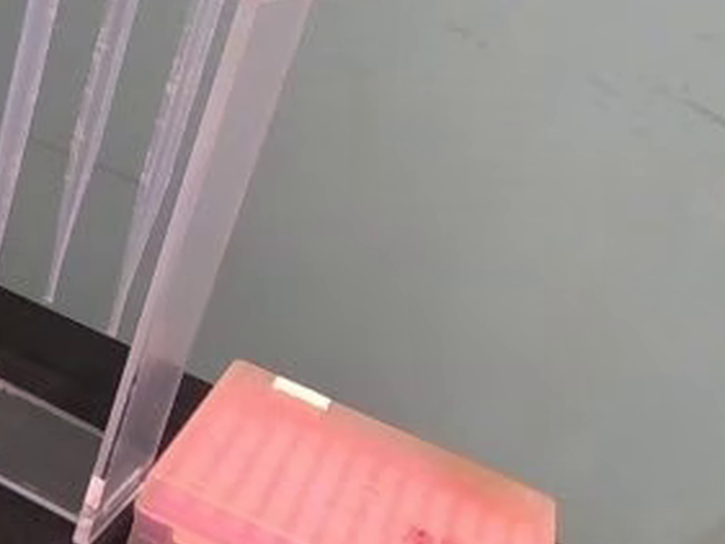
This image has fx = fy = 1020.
Looking at this photo, is the spot at column 522, row 315 or the spot at column 416, row 516 farther from where the picture was taken? Answer: The spot at column 522, row 315.
Calculate the distance from the spot at column 558, row 106 to the spot at column 297, row 58. [inches] Answer: 6.5 inches.
Checking: how far is the spot at column 514, row 125 from the spot at column 416, row 516 (inches)? Answer: 15.9 inches.
Is the spot at column 297, row 58 at less than 11 inches from the camera? Answer: No.
Give me the range from the camera to the spot at column 558, row 106. [inches] Answer: 25.6 inches.
What distance separates the spot at column 39, row 210 from the camera (inches)? Answer: 29.5 inches.
Say the depth of the spot at column 514, row 125. [inches] Answer: 26.0 inches.
What depth does the camera see the spot at column 550, row 233 at (inches)? Answer: 26.7 inches.
